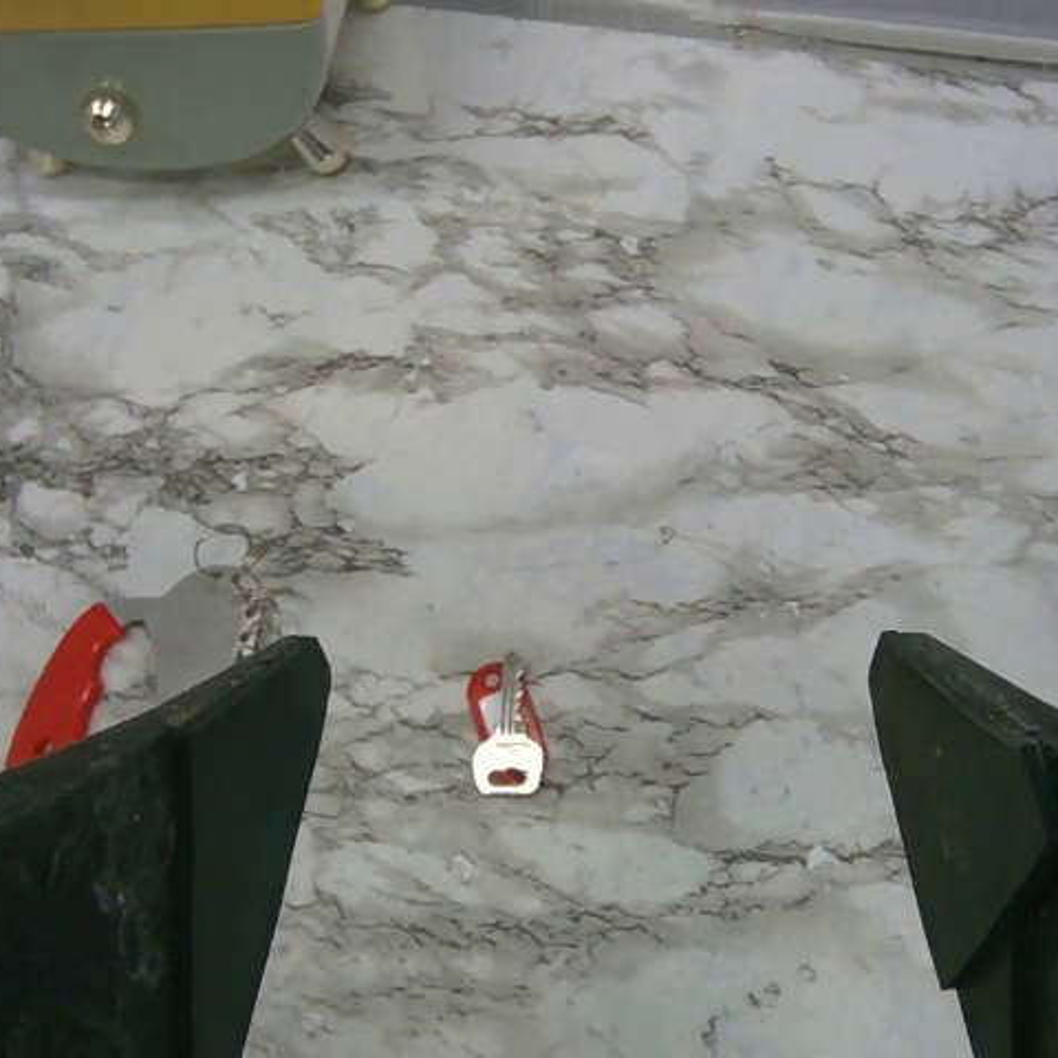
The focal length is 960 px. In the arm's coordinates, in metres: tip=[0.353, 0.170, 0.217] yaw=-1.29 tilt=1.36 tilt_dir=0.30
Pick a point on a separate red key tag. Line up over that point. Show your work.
Separate red key tag: at (510, 754)
Spot straight below the gripper: (670, 863)
Error right in the picture ≈ -0.058 m
Error up in the picture ≈ 0.038 m
Picture right, in the arm's axes = (cos(yaw), sin(yaw)) = (cos(-1.29), sin(-1.29)) = (0.277, -0.961)
Picture up, in the arm's axes = (-sin(yaw), cos(yaw)) = (0.961, 0.277)
Move = error right × picture right + error up × picture up = -0.058 × (0.277, -0.961) + 0.038 × (0.961, 0.277) = (0.020, 0.066) m
New position = tip + move = (0.353, 0.170) + (0.020, 0.066) = (0.373, 0.236) m
Length of the move = √(0.020² + 0.066²) = 0.069 m
Already lined up (within 0.02 m)? 0.069 ≥ 0.02, so no
